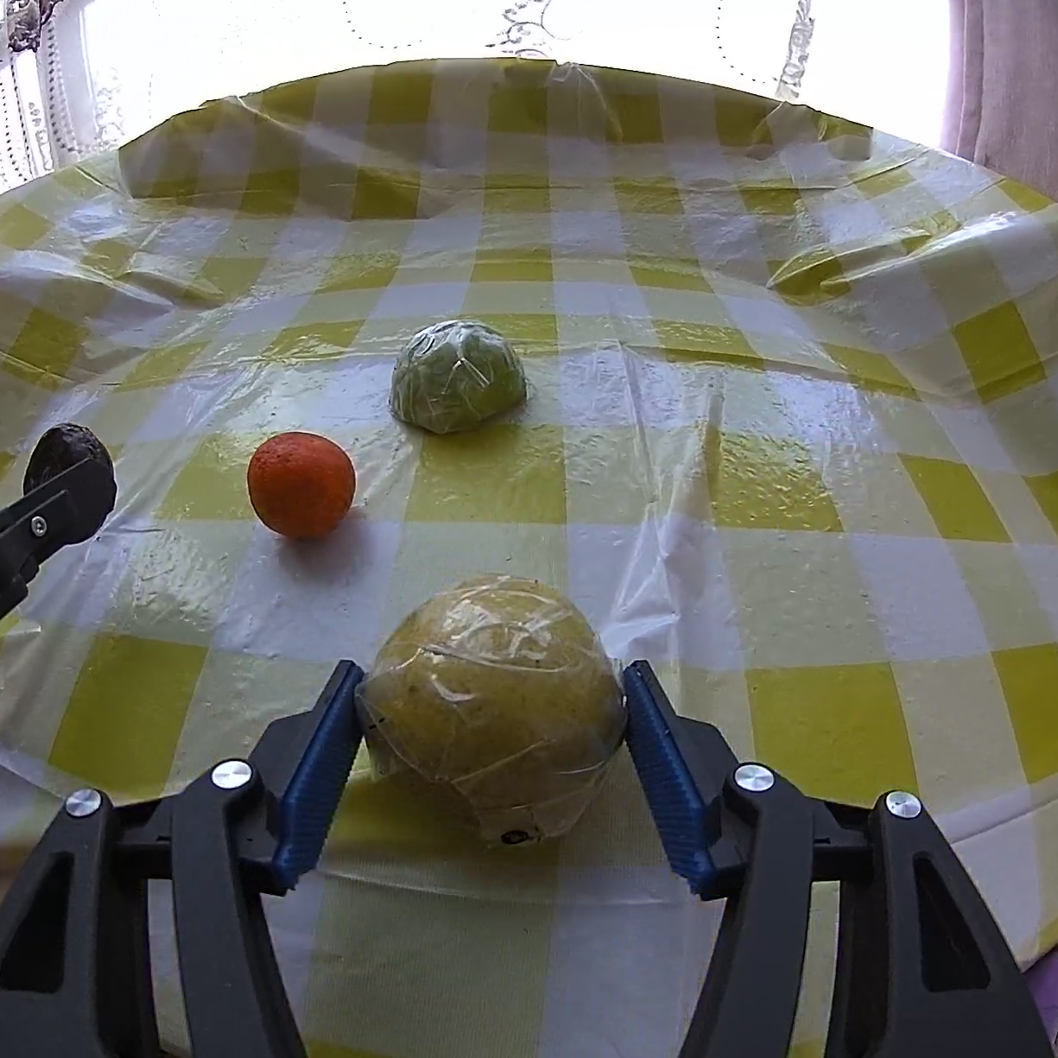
Prompt: Measure the straight-line distance from the orange at pixel 300,484 to the green wrapped half fruit at pixel 459,378.
Response: 7.5 cm

Prompt: distance camera the orange at pixel 300,484
Response: 16.4 cm

Prompt: Tell me the distance from the camera to the green wrapped half fruit at pixel 459,378.
Response: 20.0 cm

Prompt: How wide does the green wrapped half fruit at pixel 459,378 measure?
Response: 5.6 cm

